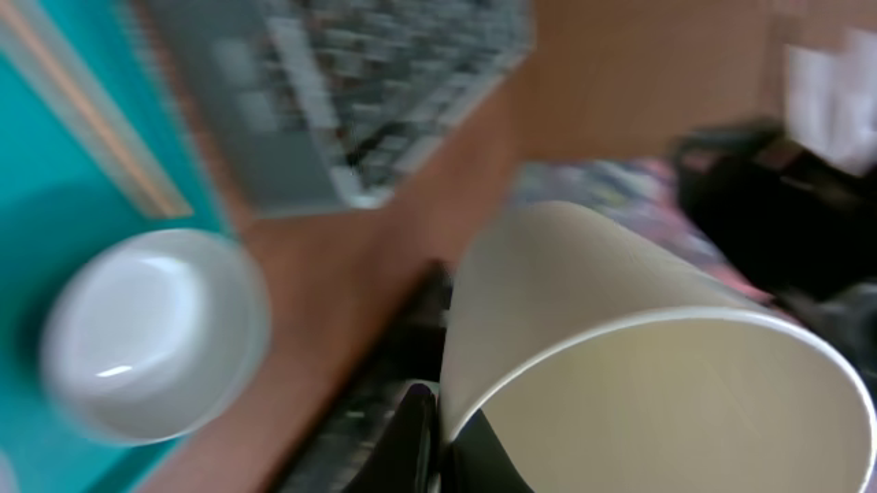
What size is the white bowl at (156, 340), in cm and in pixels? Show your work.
Real size ≈ 11.9 cm
Opposite edges: (87, 264), (227, 405)
Apparent size = √((227 − 87)² + (405 − 264)²) = 199 px
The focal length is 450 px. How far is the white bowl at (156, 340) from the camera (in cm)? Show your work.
Depth = focal length × real size ÷ apparent size = 450 × 11.9 ÷ 199 = 26.9 cm
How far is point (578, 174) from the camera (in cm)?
89.0
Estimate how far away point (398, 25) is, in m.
0.501
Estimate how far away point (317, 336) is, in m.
0.422
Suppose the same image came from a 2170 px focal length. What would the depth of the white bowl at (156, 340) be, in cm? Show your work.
Depth = focal length × real size ÷ apparent size = 2170 × 11.9 ÷ 199 = 129.8 cm
